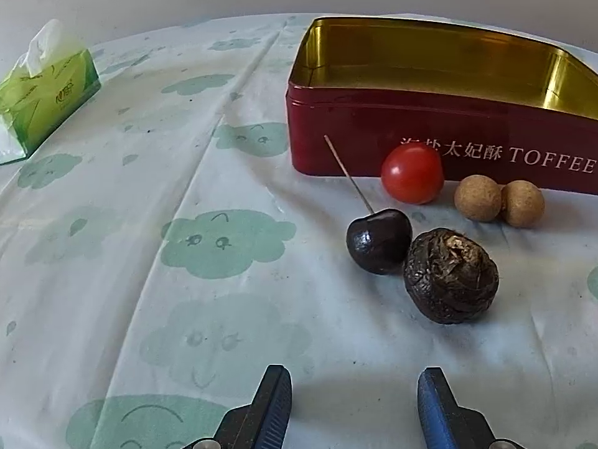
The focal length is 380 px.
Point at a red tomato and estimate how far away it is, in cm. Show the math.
Position in the image: (411, 170)
Edges: (381, 173), (442, 173)
Size in pixels = 442 - 381 = 61 px
Real size ≈ 3.0 cm
Depth = focal length · real size / size in pixels = 380 · 3.0 / 61 = 18.7 cm
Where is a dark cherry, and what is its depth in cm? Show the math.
Position in the image: (379, 238)
Edges: (378, 212), (378, 273)
Size in pixels = 273 - 212 = 61 px
Real size ≈ 2.5 cm
Depth = focal length · real size / size in pixels = 380 · 2.5 / 61 = 15.6 cm
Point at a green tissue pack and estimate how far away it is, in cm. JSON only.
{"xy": [55, 78], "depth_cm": 24.5}
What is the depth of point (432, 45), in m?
0.30
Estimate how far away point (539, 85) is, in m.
0.31
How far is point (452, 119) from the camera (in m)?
0.18
